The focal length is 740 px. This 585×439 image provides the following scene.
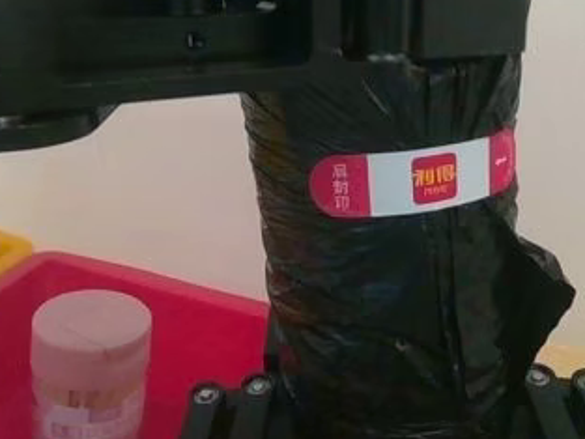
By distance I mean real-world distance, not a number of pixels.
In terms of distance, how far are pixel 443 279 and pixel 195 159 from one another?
1.234ft

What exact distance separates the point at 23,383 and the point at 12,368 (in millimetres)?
18

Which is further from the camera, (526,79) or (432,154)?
(526,79)

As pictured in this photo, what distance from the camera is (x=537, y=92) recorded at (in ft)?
1.324

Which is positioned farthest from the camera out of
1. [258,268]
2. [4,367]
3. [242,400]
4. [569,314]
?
[258,268]

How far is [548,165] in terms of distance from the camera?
0.415 metres

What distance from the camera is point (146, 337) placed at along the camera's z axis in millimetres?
336

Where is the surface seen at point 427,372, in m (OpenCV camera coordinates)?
(0.023, 0.026, 0.124)

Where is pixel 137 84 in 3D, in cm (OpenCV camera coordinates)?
(-1.8, -1.6, 8.6)

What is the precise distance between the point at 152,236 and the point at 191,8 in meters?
0.425

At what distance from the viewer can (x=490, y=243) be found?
11.6 centimetres

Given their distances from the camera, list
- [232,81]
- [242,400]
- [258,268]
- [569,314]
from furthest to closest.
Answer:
[258,268], [569,314], [242,400], [232,81]

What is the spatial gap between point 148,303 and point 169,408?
5.9 cm

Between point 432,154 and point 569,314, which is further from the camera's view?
point 569,314

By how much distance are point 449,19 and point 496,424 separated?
79mm

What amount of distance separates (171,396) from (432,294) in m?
0.320

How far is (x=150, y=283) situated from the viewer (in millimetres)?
403

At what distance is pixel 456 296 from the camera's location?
11.8cm

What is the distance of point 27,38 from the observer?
0.263 ft

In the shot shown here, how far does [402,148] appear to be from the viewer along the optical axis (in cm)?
10.4

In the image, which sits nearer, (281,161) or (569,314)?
(281,161)

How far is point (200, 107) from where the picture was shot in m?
0.464

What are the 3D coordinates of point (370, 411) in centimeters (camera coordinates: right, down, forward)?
(1.4, 3.3, 13.0)
